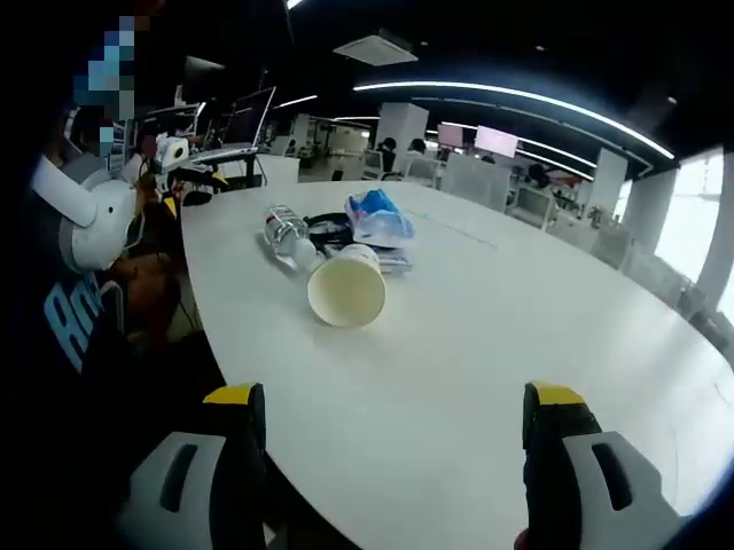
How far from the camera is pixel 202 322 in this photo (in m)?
0.200

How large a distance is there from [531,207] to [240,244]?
2.678 m

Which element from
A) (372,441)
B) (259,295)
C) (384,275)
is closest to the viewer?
(372,441)

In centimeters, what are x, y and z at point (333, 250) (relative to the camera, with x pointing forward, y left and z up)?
(36.4, 8.5, 4.8)

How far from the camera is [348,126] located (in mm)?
4704

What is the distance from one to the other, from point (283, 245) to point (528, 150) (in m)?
5.684

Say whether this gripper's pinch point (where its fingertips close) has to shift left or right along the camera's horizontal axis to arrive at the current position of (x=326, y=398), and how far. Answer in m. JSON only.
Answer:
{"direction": "left", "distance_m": 0.060}

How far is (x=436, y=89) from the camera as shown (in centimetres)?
379.6

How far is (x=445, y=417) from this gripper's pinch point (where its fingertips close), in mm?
76

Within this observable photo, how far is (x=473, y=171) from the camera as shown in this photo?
5.056ft

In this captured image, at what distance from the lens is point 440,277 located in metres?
0.371

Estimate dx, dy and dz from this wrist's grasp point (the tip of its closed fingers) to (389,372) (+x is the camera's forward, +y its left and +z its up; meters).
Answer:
(0.075, 0.011, -0.025)

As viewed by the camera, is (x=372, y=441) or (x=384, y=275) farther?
(x=384, y=275)

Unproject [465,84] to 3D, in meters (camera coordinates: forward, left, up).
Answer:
(2.922, -1.279, 3.310)

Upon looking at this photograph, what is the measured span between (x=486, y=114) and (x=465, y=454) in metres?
5.661

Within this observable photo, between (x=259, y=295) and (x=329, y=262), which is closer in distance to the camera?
(x=329, y=262)

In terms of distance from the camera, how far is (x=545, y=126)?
3.407 m

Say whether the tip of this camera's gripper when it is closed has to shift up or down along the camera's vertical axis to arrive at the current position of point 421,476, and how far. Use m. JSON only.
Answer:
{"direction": "down", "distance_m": 0.076}

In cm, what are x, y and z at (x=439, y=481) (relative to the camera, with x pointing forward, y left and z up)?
(12.1, -3.5, -13.6)

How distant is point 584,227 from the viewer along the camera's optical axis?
207.8 cm

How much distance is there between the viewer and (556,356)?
0.243m

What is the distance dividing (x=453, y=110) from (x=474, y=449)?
589.5 centimetres

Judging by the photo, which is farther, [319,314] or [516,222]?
[516,222]

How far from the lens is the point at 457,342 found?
250 millimetres

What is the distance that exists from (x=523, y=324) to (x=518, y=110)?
5164 millimetres

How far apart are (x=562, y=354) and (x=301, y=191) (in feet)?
2.706

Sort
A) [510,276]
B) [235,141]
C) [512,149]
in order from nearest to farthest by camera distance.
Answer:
1. [510,276]
2. [235,141]
3. [512,149]
